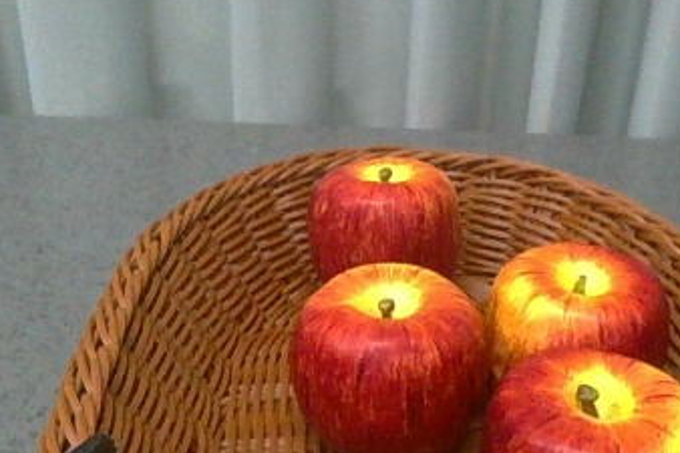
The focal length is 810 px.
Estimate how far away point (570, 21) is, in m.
0.61
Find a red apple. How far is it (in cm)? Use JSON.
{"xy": [381, 210], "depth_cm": 33.9}
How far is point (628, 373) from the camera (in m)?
0.25
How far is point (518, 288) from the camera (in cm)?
29.4
